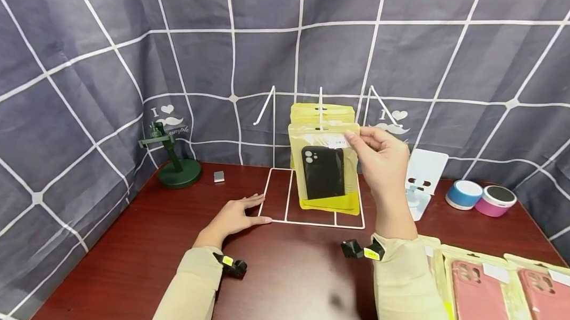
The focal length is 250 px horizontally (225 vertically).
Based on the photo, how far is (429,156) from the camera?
1.930 ft

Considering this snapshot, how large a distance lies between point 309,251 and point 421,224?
10.85 inches

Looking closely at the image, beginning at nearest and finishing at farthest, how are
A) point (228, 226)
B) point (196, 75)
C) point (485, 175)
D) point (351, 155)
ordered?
point (351, 155)
point (228, 226)
point (196, 75)
point (485, 175)

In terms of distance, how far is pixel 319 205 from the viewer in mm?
512

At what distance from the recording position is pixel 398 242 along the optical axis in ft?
1.16

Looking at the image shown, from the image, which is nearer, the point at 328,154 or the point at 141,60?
the point at 328,154

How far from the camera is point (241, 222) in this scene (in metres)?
0.56

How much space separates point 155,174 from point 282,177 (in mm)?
386

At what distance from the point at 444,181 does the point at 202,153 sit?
0.72 m

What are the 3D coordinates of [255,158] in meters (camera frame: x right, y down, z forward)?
(-0.093, -0.005, 0.775)

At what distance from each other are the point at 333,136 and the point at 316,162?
0.209 feet

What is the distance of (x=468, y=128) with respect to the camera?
616mm

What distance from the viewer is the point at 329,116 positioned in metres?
0.49

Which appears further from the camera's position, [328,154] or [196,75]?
[196,75]

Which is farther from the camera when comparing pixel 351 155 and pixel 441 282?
pixel 441 282

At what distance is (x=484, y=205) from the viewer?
2.026 ft

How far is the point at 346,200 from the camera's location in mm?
484

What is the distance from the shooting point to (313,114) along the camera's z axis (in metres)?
0.49

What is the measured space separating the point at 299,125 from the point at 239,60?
270mm

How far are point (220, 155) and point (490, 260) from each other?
27.94 inches

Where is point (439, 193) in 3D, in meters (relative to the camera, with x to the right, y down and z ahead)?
(0.415, 0.100, 0.695)

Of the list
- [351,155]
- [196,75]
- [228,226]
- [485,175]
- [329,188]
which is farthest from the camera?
[485,175]

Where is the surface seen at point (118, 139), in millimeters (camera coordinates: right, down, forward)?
(-379, -52, 560)
